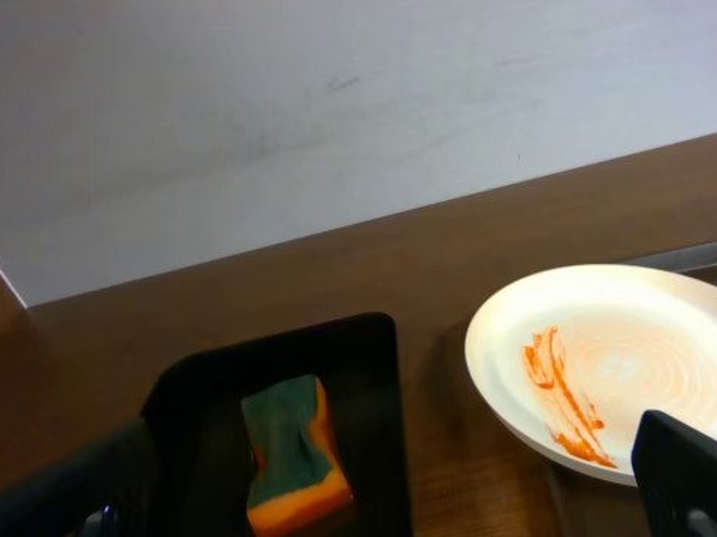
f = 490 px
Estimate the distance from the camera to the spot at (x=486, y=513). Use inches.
10.0
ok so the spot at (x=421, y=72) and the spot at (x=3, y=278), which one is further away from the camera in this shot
spot at (x=3, y=278)
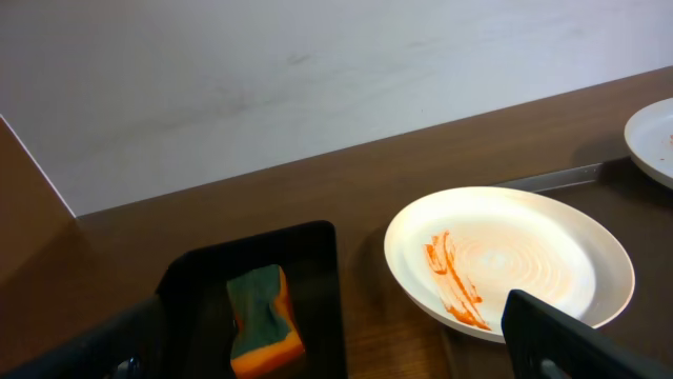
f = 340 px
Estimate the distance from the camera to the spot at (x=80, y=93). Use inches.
21.6
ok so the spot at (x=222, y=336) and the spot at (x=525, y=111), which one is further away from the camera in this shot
spot at (x=525, y=111)
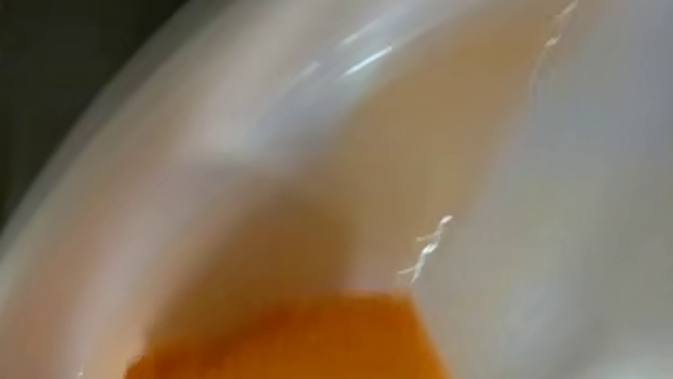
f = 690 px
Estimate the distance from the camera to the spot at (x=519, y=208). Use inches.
3.4
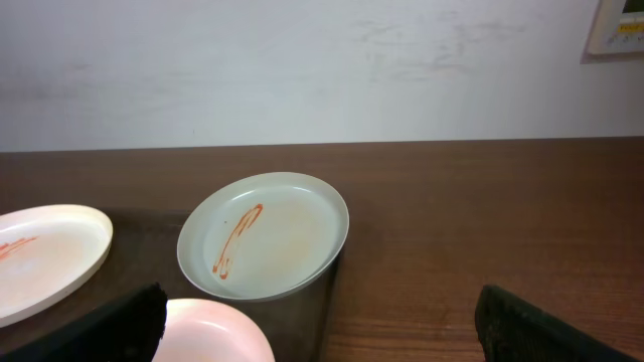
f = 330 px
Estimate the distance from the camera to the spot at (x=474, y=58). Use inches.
20.4
